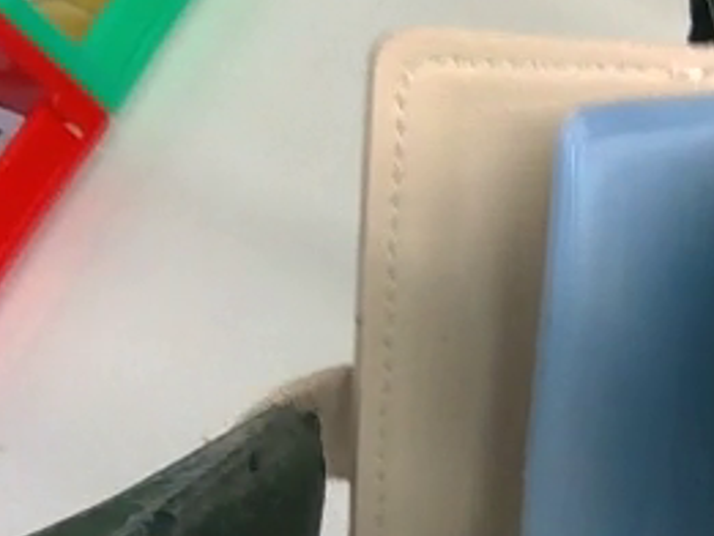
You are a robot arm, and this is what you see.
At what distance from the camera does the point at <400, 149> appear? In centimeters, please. Somewhere near 14.1 cm.
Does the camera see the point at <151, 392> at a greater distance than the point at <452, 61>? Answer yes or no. yes
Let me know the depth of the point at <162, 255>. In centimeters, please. Approximately 55.2 cm.
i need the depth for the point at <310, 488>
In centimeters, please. It's roughly 15.0 cm from the lens.
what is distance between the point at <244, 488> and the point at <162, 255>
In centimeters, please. About 43.0 cm, straight-line.
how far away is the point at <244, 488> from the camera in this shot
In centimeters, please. It's roughly 12.9 cm from the lens.
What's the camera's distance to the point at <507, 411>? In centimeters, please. Around 14.6 cm.
